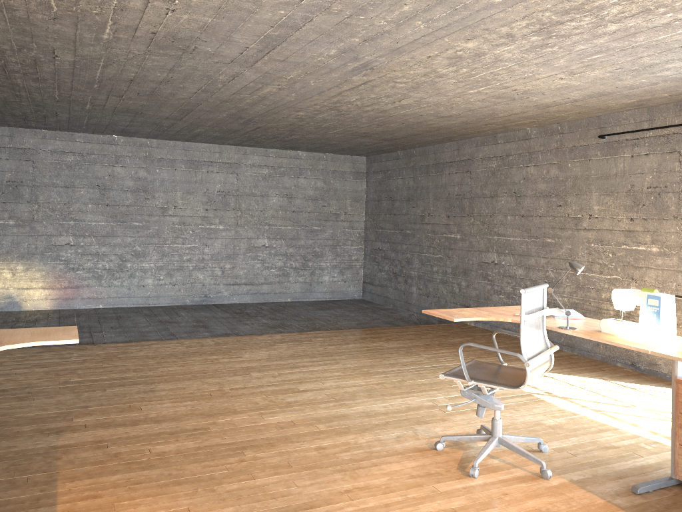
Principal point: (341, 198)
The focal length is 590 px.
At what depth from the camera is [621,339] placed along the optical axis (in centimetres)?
329

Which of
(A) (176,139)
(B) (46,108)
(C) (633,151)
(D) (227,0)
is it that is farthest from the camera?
(A) (176,139)

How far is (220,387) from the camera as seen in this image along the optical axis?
464cm

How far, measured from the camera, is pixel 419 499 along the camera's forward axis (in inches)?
113

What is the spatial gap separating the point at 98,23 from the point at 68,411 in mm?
2572

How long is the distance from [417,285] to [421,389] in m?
4.34

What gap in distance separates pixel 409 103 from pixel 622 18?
2.69 metres

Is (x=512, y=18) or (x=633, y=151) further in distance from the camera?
(x=633, y=151)

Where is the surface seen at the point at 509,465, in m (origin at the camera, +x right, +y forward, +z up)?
(0.95, 3.31, -1.50)

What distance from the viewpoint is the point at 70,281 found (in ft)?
28.3

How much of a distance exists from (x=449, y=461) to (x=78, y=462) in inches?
80.8

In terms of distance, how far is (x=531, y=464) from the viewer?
334 cm

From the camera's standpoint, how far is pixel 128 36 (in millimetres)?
3868

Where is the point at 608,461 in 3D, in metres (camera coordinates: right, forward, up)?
(1.55, 3.41, -1.52)

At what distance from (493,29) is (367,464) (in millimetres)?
2610

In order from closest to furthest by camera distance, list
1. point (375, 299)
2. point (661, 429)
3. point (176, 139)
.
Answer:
point (661, 429) → point (176, 139) → point (375, 299)

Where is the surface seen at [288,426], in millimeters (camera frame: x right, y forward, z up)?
(-345, 3830, -1481)

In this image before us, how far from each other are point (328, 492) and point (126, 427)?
153cm

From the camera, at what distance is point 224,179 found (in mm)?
9650

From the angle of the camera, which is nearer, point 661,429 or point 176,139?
point 661,429

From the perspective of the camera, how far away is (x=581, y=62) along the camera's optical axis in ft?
13.6

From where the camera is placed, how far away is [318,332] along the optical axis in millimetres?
7027

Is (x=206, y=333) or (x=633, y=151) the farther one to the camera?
(x=206, y=333)
